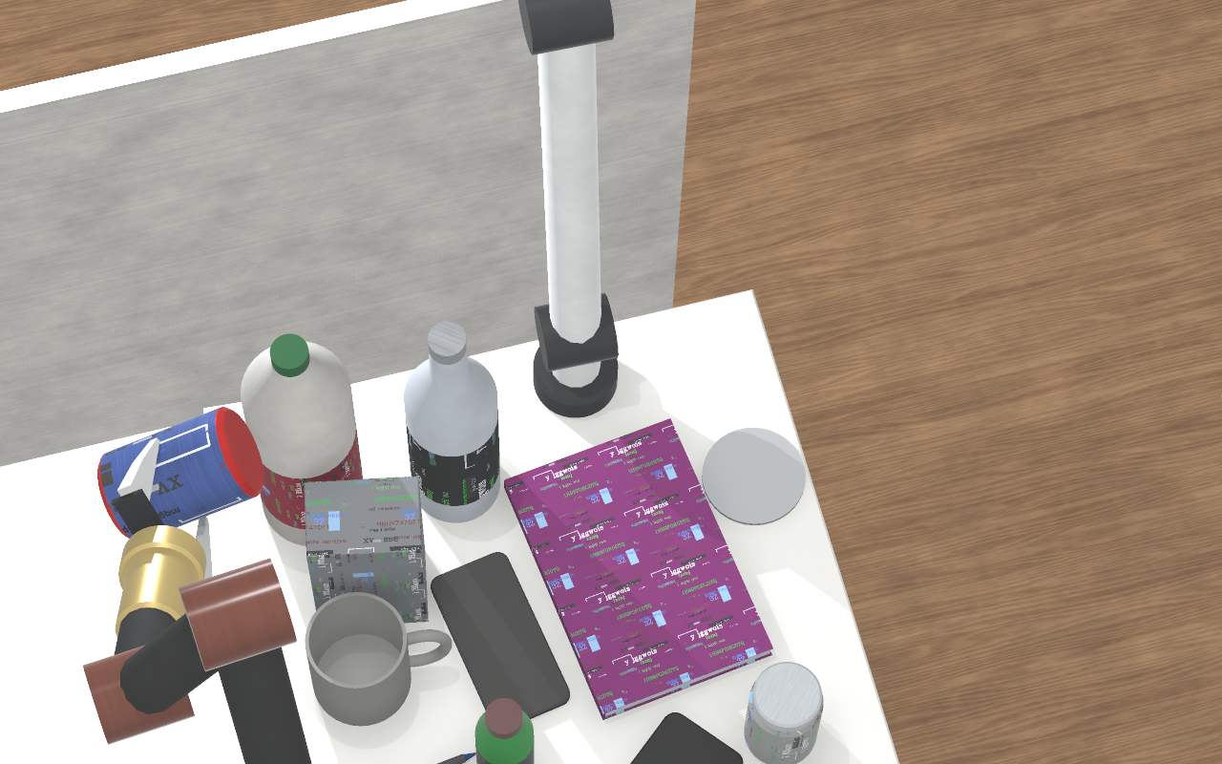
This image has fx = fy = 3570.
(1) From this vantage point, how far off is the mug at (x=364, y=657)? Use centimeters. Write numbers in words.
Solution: Two hundred ninety-nine centimetres
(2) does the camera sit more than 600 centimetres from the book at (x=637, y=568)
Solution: No
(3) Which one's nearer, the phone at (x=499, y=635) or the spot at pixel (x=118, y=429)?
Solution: The phone at (x=499, y=635)
